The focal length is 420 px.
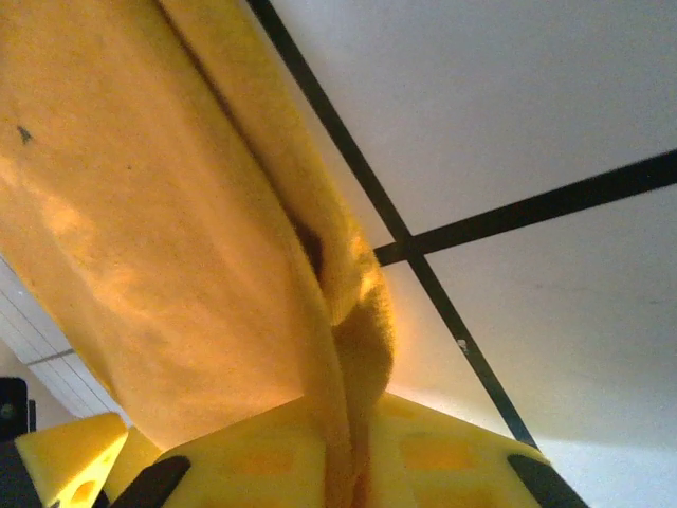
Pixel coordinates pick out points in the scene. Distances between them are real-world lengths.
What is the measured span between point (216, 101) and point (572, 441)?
9.1cm

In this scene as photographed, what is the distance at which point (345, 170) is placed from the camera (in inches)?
2.85

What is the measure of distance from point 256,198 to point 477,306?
0.145 feet

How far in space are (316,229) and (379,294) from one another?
1.8 centimetres

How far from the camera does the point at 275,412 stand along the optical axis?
0.078 m

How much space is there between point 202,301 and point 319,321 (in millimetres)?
45

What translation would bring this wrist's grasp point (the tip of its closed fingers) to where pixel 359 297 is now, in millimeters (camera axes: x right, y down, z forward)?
(2, -27, -11)

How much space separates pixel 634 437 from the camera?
0.069 meters

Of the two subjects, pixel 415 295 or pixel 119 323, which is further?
pixel 119 323

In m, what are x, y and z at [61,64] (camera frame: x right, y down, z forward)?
(-0.064, -0.045, 0.096)

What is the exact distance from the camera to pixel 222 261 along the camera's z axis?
0.098 metres

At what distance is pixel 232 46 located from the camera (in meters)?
0.067

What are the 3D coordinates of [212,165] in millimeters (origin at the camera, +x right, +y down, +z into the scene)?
(-24, -18, 80)

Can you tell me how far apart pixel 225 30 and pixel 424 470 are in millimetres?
74

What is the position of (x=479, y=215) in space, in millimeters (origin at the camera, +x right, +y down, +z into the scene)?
(21, -6, 63)

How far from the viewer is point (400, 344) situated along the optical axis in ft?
0.297

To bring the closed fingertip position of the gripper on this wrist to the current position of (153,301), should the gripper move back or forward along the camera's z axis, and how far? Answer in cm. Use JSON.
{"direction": "forward", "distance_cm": 3.4}

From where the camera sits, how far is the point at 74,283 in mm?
164

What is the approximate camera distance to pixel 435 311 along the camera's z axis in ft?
0.259

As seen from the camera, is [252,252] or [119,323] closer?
[252,252]

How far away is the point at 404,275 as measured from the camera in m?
0.078

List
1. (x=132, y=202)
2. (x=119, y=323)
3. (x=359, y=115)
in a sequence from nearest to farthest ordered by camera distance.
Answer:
(x=359, y=115) → (x=132, y=202) → (x=119, y=323)

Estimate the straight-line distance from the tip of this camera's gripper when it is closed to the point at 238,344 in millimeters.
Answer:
37

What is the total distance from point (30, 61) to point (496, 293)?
0.395 ft

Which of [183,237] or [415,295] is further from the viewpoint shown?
[183,237]

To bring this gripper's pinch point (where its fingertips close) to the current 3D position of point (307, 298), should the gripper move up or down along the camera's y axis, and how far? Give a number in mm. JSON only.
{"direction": "up", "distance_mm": 26}

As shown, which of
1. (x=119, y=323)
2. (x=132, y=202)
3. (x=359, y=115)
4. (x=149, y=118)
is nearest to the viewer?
(x=359, y=115)
